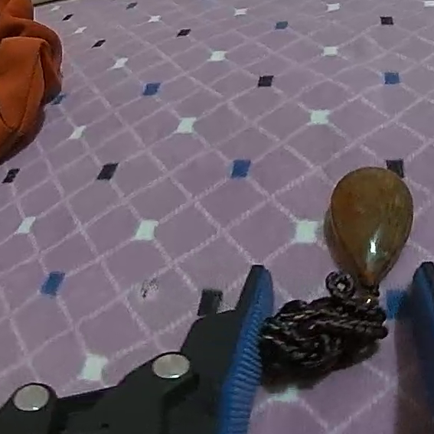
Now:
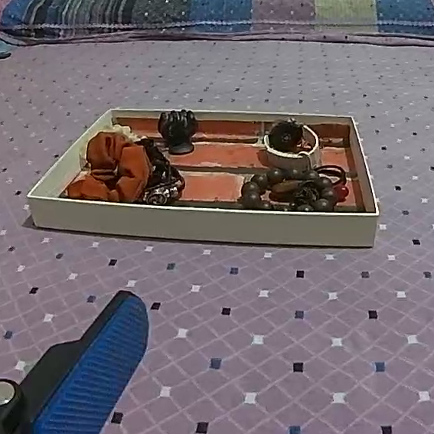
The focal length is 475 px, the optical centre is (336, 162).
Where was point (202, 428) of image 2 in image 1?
[110, 169]
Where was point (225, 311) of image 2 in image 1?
[183, 33]
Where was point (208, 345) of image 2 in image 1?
[152, 67]
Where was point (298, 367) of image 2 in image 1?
[267, 80]
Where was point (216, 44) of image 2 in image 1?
out of view
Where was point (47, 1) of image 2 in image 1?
out of view
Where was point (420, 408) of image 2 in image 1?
out of view
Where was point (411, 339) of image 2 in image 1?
out of view
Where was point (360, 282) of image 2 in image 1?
out of view
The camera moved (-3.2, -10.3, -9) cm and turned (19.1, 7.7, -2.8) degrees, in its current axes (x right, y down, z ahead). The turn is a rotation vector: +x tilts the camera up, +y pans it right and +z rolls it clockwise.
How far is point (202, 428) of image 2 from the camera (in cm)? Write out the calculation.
In image 1: (110, 169)
Lens distortion: too large to triangulate
Depth ≈ 23.5 cm
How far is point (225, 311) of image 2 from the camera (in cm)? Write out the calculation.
In image 1: (183, 33)
Lens distortion: too large to triangulate
Depth ≈ 32.8 cm
